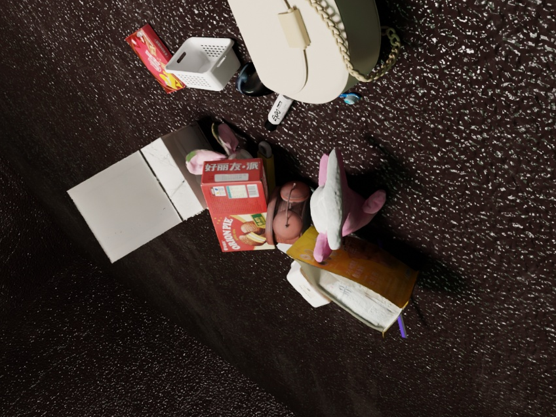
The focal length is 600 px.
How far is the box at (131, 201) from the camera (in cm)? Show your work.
Opposite edges: (83, 218), (210, 145)
True size: about 29.2 cm
Apparent size = sqrt((210 - 83)^2 + (218 - 145)^2) = 146 px
Distance from the camera = focal length * true size / apparent size = 600 * 29.2 / 146 = 120.0 cm
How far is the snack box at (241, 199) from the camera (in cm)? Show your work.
Opposite edges: (235, 159), (235, 251)
True size: about 18.2 cm
Apparent size = 251 - 159 = 92 px
Distance from the camera = focal length * true size / apparent size = 600 * 18.2 / 92 = 118.7 cm
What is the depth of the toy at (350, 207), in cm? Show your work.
Opposite edges: (382, 189), (317, 262)
True size: about 16.3 cm
Apparent size = sqrt((382 - 317)^2 + (262 - 189)^2) = 98 px
Distance from the camera = focal length * true size / apparent size = 600 * 16.3 / 98 = 99.8 cm
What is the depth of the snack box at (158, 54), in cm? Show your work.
Opposite edges: (137, 30), (182, 89)
True size: about 14.5 cm
Apparent size = sqrt((182 - 137)^2 + (89 - 30)^2) = 74 px
Distance from the camera = focal length * true size / apparent size = 600 * 14.5 / 74 = 117.6 cm
